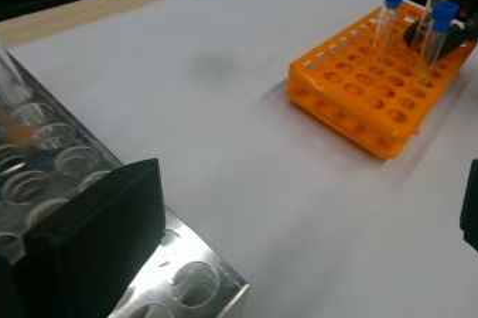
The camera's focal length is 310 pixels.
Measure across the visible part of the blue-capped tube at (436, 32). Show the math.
True span ≈ 7.2 cm
Opposite edges: (417, 84), (448, 2)
Span in the image = sqrt((448 - 417)^2 + (84 - 2)^2) = 88 px
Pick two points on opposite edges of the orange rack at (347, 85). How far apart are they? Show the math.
True span ≈ 12.0 cm
Opposite edges: (332, 38), (431, 103)
Span in the image = sqrt((431 - 332)^2 + (103 - 38)^2) = 118 px
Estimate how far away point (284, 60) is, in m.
0.371
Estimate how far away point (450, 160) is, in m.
0.303
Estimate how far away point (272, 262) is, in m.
0.214
